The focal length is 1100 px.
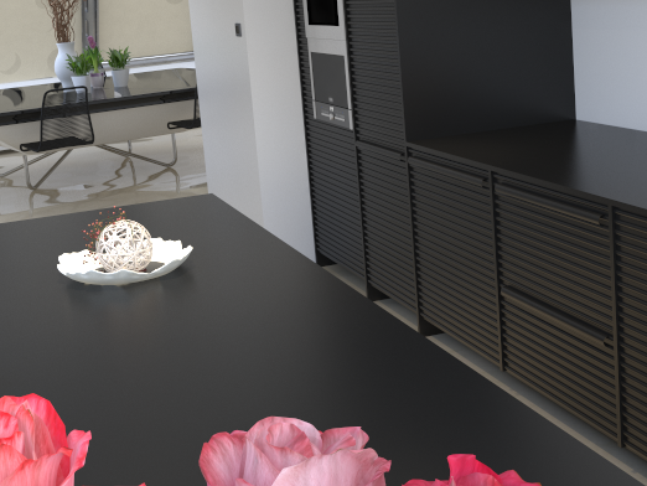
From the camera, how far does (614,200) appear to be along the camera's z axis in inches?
124

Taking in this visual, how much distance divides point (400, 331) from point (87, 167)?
8.56 m

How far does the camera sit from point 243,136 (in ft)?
20.0

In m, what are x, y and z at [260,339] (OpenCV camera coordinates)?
(-0.12, 0.19, 2.19)

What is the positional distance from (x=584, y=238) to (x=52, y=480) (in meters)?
3.22

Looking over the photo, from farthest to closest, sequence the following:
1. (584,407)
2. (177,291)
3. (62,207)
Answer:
(62,207)
(584,407)
(177,291)

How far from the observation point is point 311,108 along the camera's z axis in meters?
5.75

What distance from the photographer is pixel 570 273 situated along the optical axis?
136 inches

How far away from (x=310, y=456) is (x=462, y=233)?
3.91 meters

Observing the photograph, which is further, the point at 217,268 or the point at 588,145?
the point at 588,145

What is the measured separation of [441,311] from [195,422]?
279 cm

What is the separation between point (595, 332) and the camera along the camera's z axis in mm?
3360

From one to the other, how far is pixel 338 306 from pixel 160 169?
7.73 m

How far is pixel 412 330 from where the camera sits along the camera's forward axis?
216 cm

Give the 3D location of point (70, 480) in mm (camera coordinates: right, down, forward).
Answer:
(-56, 53, 249)

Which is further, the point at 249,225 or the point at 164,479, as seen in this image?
the point at 249,225

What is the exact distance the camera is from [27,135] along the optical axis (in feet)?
29.2

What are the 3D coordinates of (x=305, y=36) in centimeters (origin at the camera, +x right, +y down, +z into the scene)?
(-9, -108, 567)

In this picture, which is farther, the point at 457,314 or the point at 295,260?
the point at 457,314

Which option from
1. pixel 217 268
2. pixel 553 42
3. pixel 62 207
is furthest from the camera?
pixel 62 207

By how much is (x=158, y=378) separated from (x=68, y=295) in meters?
0.70

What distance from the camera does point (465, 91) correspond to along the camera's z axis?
4.61 meters

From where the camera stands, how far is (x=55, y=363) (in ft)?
7.07
